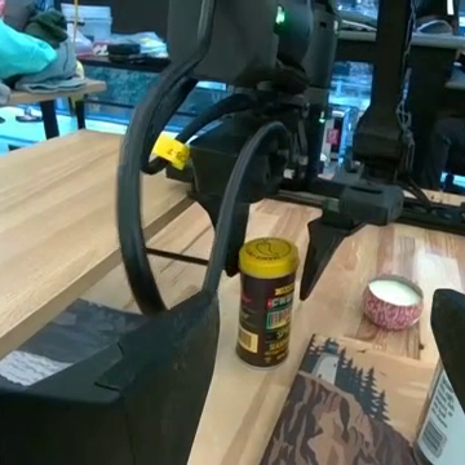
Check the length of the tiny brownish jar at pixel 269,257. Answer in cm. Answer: 11.6 centimeters
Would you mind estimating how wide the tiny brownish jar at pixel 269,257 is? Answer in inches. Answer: 1.7 inches
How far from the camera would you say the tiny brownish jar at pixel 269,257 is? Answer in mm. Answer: 327 millimeters
